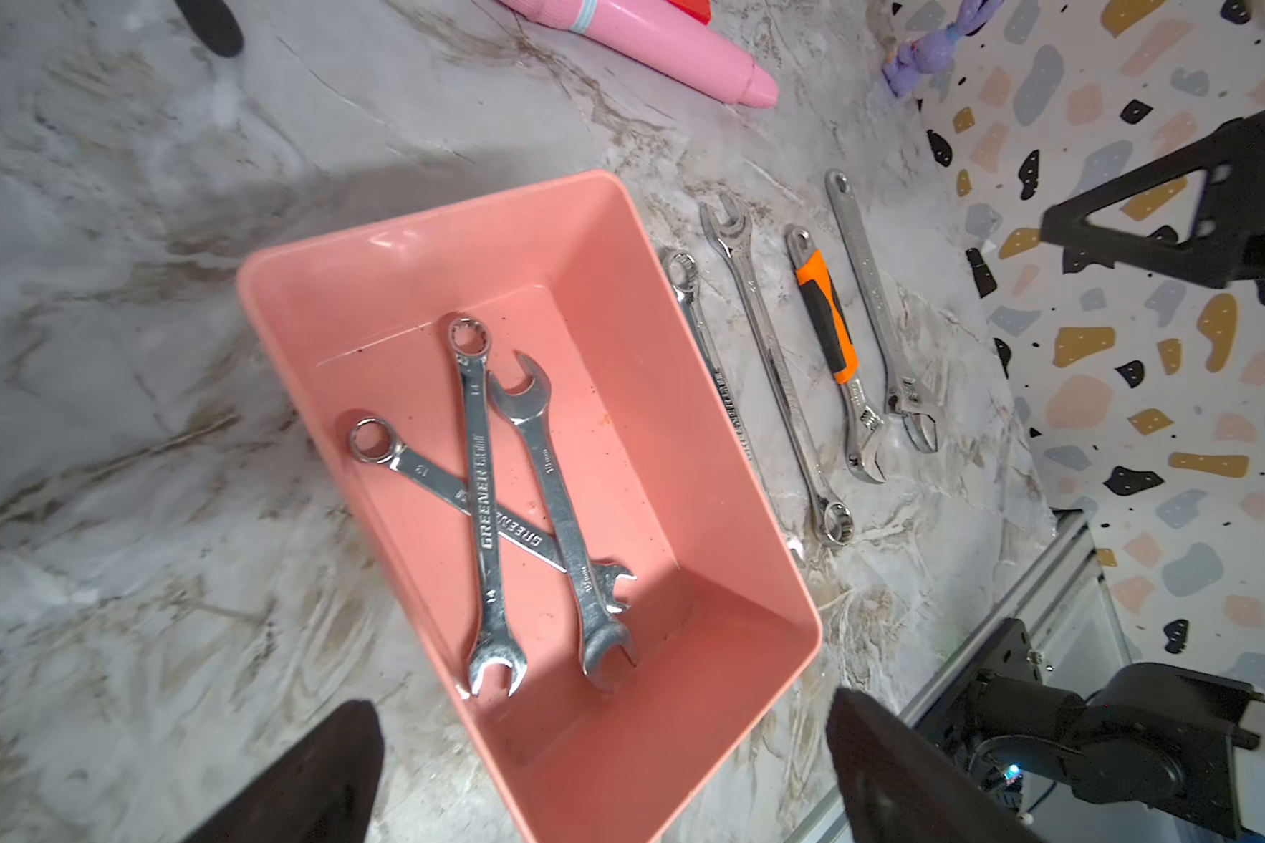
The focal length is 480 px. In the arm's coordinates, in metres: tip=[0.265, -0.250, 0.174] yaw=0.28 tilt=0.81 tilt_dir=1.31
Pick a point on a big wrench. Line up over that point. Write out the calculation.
Big wrench: at (496, 649)
Going straight down, the gripper lands at: (451, 621)
Offset right in the image ~ 0.020 m
Offset up in the image ~ -0.012 m
Image right, in the arm's axes = (cos(yaw), sin(yaw)) = (cos(0.28), sin(0.28)) = (0.961, 0.276)
Image up, in the arm's axes = (-sin(yaw), cos(yaw)) = (-0.276, 0.961)
Move = offset right * image right + offset up * image up = 0.020 * (0.961, 0.276) + (-0.012) * (-0.276, 0.961) = (0.023, -0.006) m
Target = tip + move = (0.265, -0.250) + (0.023, -0.006) = (0.288, -0.256) m
Length of the move = sqrt(0.023**2 + (-0.006)**2) = 0.024 m
Lined up before moving (within 0.02 m)? 0.024 >= 0.02, so no
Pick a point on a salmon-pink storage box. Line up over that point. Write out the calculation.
Salmon-pink storage box: at (539, 261)
Going straight down, the gripper lands at: (451, 621)
Offset right in the image ~ 0.029 m
Offset up in the image ~ 0.169 m
Image right, in the arm's axes = (cos(yaw), sin(yaw)) = (cos(0.28), sin(0.28)) = (0.961, 0.276)
Image up, in the arm's axes = (-sin(yaw), cos(yaw)) = (-0.276, 0.961)
Move = offset right * image right + offset up * image up = 0.029 * (0.961, 0.276) + 0.169 * (-0.276, 0.961) = (-0.019, 0.170) m
Target = tip + move = (0.265, -0.250) + (-0.019, 0.170) = (0.246, -0.080) m
Length of the move = sqrt((-0.019)**2 + 0.170**2) = 0.171 m
Lined up before moving (within 0.02 m)? 0.171 >= 0.02, so no
